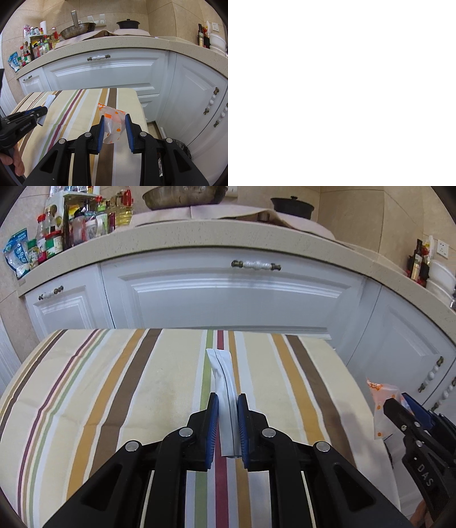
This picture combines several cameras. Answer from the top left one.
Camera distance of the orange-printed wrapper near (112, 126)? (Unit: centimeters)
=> Roughly 11.8 centimeters
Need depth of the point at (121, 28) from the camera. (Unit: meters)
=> Roughly 0.552 meters
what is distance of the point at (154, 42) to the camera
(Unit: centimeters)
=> Roughly 36.6 centimeters
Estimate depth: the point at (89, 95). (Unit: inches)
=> Roughly 13.4 inches
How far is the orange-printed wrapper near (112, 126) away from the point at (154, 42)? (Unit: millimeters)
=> Roughly 459 millimeters
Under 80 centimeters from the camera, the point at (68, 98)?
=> Yes
